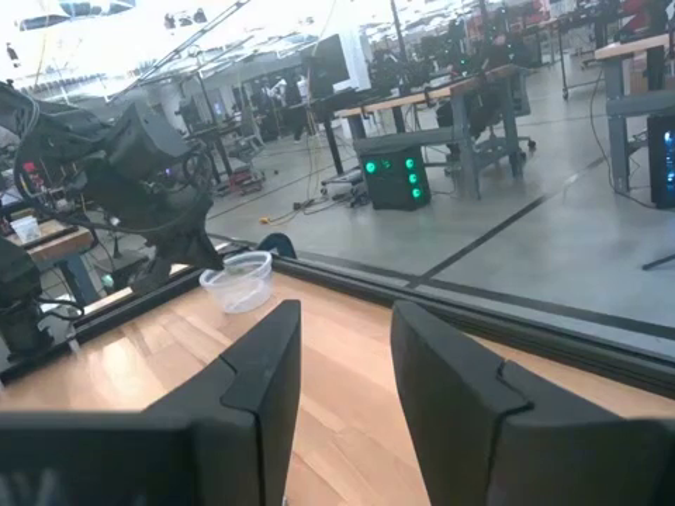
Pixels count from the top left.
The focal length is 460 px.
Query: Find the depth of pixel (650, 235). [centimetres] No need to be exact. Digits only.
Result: 234
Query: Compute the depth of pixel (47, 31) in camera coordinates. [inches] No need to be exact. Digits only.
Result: 170
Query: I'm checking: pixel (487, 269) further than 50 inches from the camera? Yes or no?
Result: yes
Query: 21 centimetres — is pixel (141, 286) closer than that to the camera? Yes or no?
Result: no
